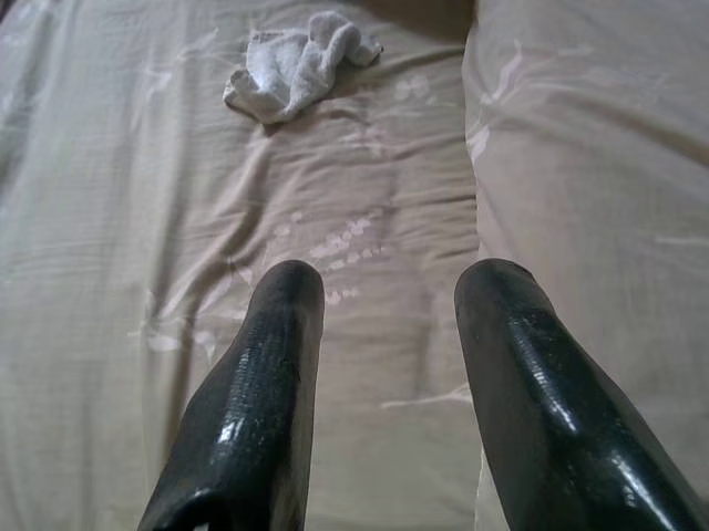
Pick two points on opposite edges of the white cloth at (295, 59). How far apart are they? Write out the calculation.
Physical size ≈ 17.9 cm
Edge pixels: (231, 105), (351, 21)
Size in pixels = sqrt((351 - 231)^2 + (105 - 21)^2) = 146 px
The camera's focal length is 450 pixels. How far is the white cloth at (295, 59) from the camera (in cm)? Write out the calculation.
Depth = focal length * physical size / size in pixels = 450 * 17.9 / 146 = 55.2 cm
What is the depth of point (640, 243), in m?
0.268
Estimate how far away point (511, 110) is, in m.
0.375
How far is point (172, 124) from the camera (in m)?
0.548
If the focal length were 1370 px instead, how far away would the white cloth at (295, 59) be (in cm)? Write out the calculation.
Depth = focal length * physical size / size in pixels = 1370 * 17.9 / 146 = 168.0 cm
